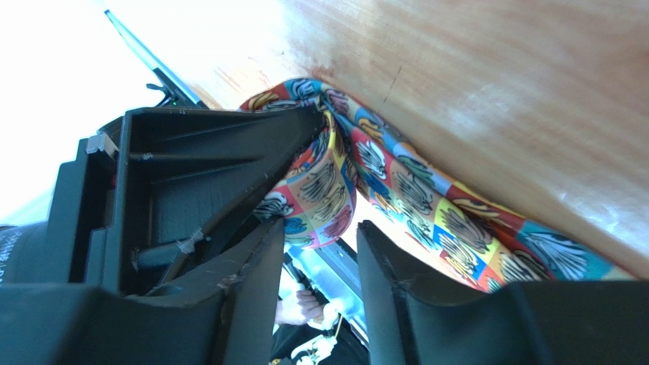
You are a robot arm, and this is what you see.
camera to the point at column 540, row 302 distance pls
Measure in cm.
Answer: 3.3
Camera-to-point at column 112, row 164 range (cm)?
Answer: 13.7
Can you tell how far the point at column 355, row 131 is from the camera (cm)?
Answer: 14.1
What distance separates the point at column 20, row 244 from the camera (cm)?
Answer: 12.0
